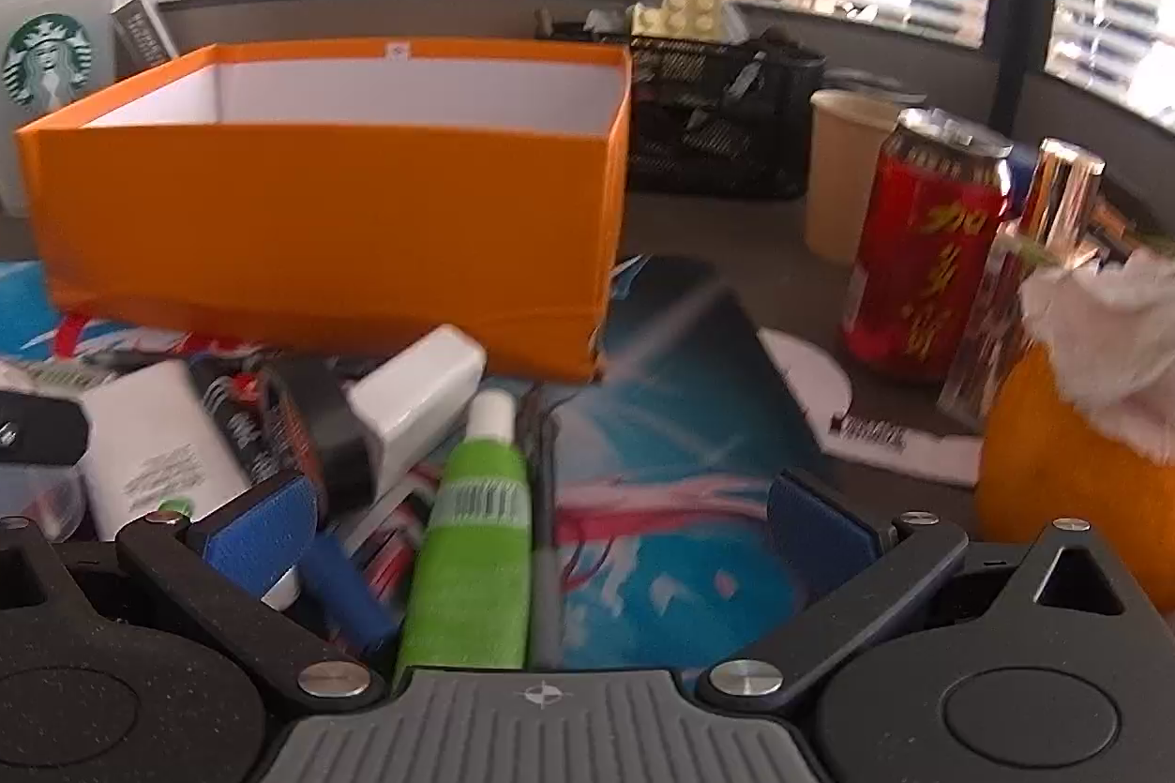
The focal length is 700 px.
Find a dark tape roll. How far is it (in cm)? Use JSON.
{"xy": [306, 412], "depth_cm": 19.5}
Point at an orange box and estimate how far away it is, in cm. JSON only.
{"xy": [353, 195], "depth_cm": 25.5}
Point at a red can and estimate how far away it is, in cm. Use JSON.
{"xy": [936, 208], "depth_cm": 25.2}
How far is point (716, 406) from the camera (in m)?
0.28
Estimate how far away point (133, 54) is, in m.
0.46
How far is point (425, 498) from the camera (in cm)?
23.0
